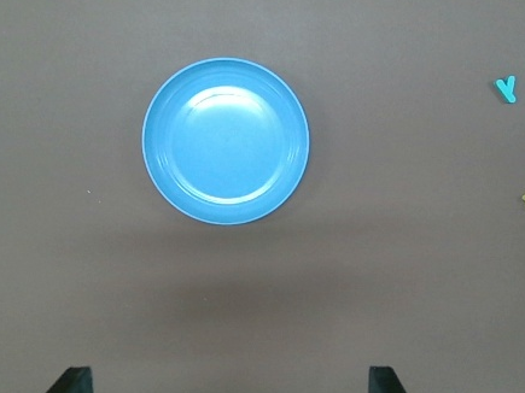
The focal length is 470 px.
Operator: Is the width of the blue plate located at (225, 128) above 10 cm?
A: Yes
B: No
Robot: A: Yes
